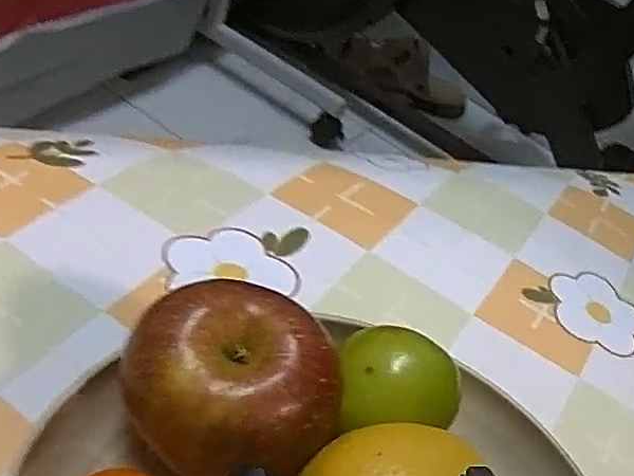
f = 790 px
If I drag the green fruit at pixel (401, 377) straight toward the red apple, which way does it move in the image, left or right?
Left
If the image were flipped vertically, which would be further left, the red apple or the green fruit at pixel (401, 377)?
The red apple
